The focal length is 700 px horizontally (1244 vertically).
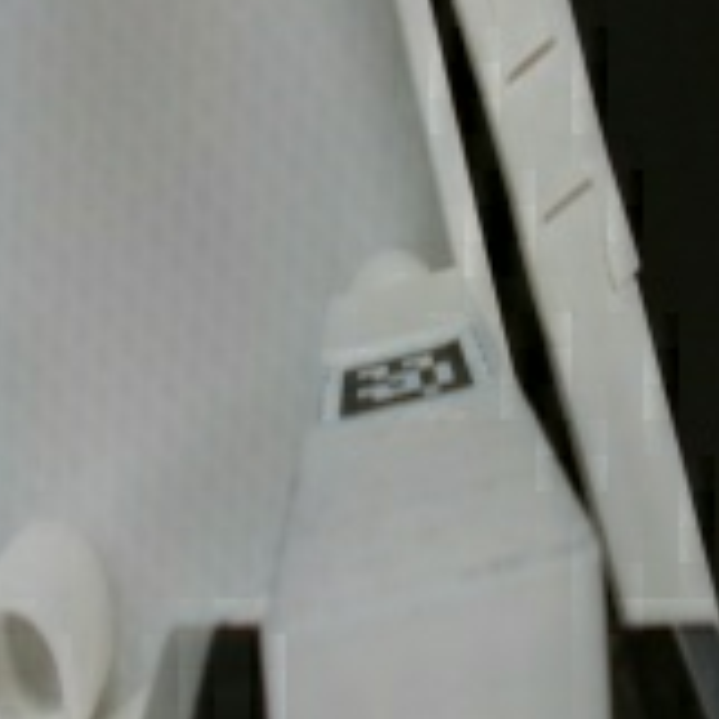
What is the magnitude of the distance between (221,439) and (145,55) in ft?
0.194

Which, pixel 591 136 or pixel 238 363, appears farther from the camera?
pixel 238 363

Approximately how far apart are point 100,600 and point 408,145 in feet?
0.353

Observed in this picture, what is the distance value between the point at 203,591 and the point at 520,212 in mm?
105

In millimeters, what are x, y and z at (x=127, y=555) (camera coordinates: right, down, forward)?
(-63, 30, 199)

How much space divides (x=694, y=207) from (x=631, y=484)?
47 millimetres

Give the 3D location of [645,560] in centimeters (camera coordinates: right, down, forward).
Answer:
(6.7, 2.7, 16.4)

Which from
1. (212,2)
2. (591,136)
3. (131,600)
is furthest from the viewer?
(131,600)

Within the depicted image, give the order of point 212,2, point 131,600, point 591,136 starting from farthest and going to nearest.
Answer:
point 131,600
point 212,2
point 591,136

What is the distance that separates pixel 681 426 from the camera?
0.184m

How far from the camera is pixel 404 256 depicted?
18.1 cm

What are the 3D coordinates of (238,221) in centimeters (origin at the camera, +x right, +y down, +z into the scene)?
(-3.1, -2.0, 18.4)

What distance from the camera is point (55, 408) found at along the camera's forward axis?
0.638ft

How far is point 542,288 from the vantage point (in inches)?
6.21

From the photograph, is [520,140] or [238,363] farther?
[238,363]

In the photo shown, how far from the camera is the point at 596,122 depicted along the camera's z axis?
15.2 cm

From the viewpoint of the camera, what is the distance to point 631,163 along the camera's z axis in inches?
6.94

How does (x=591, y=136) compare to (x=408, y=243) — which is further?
(x=408, y=243)

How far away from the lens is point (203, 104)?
18.1cm

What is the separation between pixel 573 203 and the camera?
0.507 feet

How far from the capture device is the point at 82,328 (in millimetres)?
191

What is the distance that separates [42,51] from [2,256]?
3.2 centimetres
